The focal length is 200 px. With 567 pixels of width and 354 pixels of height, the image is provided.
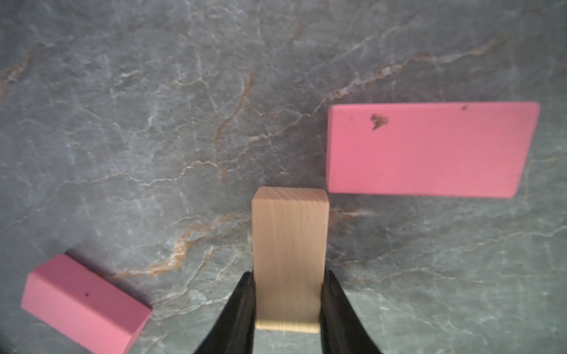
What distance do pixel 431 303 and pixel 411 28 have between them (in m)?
0.11

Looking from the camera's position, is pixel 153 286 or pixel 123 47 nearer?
pixel 123 47

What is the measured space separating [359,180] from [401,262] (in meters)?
0.05

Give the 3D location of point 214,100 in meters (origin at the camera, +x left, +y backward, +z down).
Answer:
(0.029, -0.083, -0.028)

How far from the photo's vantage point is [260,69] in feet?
0.26

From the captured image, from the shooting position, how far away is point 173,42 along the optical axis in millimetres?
79

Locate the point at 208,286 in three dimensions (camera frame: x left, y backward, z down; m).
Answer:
(0.041, -0.107, 0.057)

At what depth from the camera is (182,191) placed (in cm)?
9.5

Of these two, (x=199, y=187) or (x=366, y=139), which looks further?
(x=199, y=187)

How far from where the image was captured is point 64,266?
0.11 metres

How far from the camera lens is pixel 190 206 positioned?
97 mm

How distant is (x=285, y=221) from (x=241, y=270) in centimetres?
4.5

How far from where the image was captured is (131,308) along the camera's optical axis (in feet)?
0.36

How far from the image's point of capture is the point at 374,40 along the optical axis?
7.2 centimetres

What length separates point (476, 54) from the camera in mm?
69

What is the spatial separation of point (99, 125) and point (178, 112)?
40 mm

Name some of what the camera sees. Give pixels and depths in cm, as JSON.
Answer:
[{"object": "pink block", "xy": [429, 150], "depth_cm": 6.5}, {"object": "tan block", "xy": [290, 232], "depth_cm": 7.8}]

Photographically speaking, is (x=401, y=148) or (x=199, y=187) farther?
(x=199, y=187)
